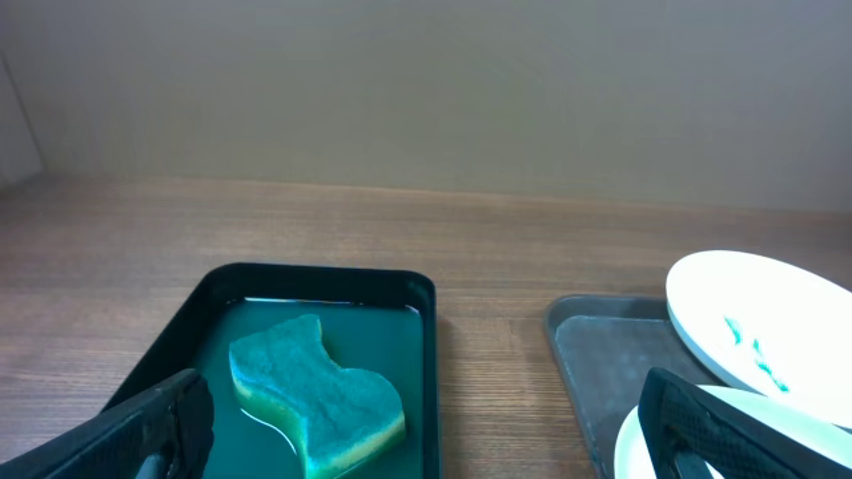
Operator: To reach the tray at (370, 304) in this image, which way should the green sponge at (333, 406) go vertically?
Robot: Up.
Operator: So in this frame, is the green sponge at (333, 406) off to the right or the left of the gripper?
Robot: Left.
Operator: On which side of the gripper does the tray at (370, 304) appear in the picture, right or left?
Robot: Left.
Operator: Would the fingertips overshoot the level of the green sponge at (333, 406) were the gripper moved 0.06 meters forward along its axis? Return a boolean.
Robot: False
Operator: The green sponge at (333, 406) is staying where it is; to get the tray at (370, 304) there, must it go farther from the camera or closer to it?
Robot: Closer.
